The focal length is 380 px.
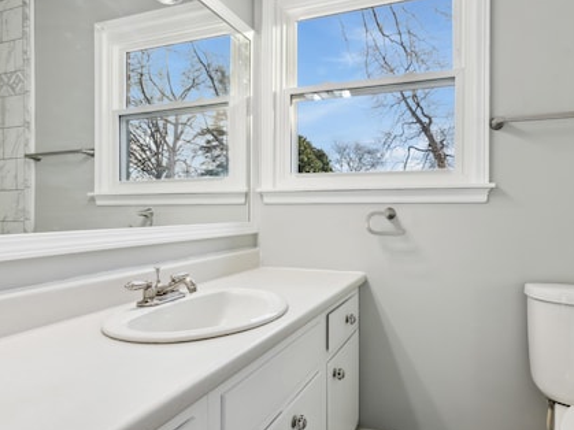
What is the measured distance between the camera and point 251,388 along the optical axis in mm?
851

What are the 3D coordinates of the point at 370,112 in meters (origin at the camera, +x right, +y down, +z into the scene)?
(0.39, -0.47, 1.72)

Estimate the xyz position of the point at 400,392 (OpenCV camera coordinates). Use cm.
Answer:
(49, 76, 161)

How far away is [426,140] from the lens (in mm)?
1614

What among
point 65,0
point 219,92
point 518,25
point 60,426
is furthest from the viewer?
point 219,92

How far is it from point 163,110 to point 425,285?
1.25 m

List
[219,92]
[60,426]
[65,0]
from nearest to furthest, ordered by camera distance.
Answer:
[60,426], [65,0], [219,92]

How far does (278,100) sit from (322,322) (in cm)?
110

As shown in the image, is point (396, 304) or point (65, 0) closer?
point (65, 0)

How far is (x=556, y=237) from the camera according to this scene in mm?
1335

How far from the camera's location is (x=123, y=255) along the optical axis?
131 centimetres

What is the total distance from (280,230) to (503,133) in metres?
1.05

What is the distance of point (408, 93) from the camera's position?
165 cm

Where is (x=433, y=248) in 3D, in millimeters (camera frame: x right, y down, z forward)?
(611, 138, 1533)

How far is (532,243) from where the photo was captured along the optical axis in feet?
4.50

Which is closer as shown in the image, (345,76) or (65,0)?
(65,0)

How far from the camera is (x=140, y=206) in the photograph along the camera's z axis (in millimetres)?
1392

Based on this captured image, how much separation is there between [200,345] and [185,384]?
0.58 feet

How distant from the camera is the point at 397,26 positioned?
1680mm

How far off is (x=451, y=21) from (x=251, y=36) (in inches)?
36.5

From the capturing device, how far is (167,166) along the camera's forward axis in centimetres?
153

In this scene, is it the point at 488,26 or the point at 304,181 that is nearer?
the point at 488,26

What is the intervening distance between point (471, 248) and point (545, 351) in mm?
434
